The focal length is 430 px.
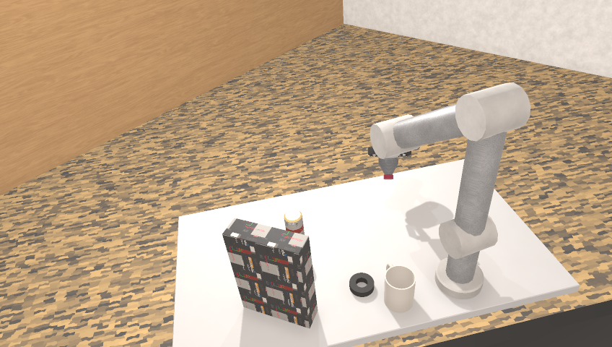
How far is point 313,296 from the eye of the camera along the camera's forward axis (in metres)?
1.072

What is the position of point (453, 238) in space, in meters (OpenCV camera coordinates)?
(0.351, 0.154, 1.023)

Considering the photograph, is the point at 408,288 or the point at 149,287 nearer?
the point at 408,288

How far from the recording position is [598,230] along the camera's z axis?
227.7cm

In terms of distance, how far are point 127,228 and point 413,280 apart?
2.055m

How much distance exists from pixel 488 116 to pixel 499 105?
0.106 ft

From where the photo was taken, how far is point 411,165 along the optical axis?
9.377 ft

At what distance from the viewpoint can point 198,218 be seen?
1.457 m

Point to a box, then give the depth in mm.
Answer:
(273, 270), 997 mm

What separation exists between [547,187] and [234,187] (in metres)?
1.935

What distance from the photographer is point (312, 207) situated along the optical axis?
145.2cm

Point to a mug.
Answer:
(399, 280)

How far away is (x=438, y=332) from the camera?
1900mm

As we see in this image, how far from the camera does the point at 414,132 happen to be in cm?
100.0

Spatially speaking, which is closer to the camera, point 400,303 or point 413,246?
point 400,303

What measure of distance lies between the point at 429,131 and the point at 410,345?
4.099 ft

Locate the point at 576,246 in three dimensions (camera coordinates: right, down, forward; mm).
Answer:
(1394, 373, 2210)

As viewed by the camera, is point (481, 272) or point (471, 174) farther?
point (481, 272)

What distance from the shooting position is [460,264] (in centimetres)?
107.5
